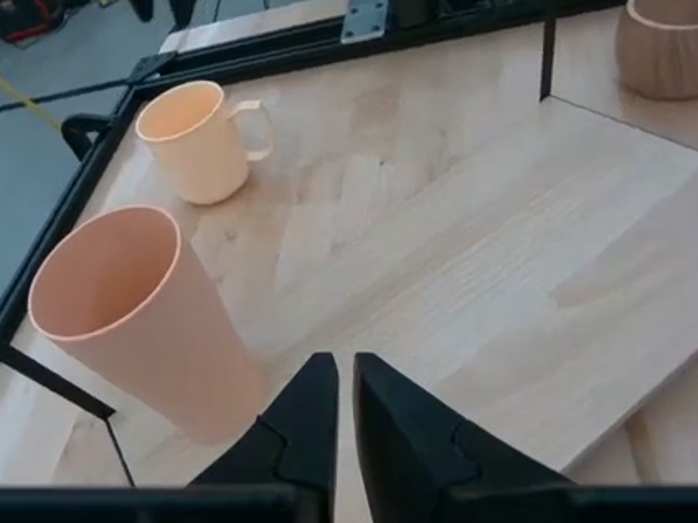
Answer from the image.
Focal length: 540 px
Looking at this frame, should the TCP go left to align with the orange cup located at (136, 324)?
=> Yes.
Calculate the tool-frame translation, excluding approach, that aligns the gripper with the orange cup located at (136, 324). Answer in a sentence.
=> The alignment correction needed for the orange cup located at (136, 324) in the tool frame is 3.0 inches left and 1.4 inches down.
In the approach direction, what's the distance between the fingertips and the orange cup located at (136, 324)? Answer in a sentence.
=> Projected onto the approach axis, the distance from the fingertips to the orange cup located at (136, 324) comes to 4.2 inches.
